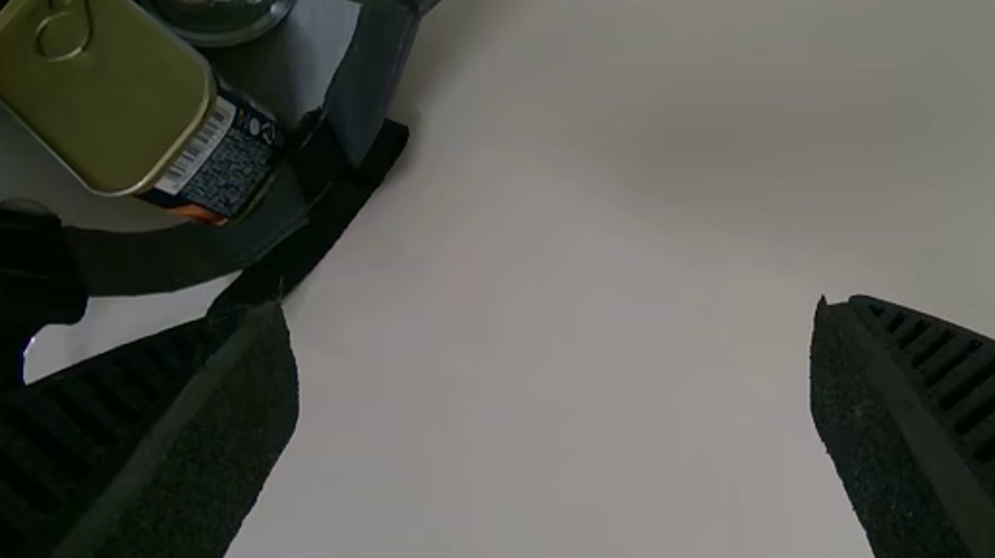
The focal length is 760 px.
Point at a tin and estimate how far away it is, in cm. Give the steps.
Location: (103, 78)
Endpoints: (72, 170), (180, 41)
Apparent size = √((180 − 72)² + (170 − 41)²) = 168 px
Actual size ≈ 5.6 cm
Depth = focal length × actual size / apparent size = 760 × 5.6 / 168 = 25.3 cm
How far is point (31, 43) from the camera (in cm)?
26.4
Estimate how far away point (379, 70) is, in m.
0.250
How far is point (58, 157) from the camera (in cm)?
25.4
